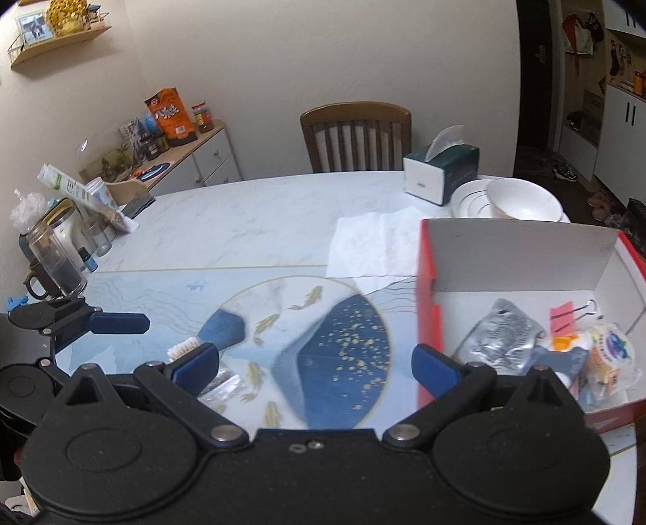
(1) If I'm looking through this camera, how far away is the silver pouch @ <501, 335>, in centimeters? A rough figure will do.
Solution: Looking through the camera, the silver pouch @ <501, 335> is about 24 cm away.
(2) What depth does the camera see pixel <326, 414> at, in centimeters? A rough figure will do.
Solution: The camera is separated from pixel <326, 414> by 27 cm.
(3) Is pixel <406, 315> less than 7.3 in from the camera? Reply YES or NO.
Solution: NO
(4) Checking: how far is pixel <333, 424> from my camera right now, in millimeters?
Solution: From the viewpoint of this photo, pixel <333, 424> is 264 mm away.
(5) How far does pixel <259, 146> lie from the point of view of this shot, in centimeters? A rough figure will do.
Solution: The distance between the lens and pixel <259, 146> is 126 cm.
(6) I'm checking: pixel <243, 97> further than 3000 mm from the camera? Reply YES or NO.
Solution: NO
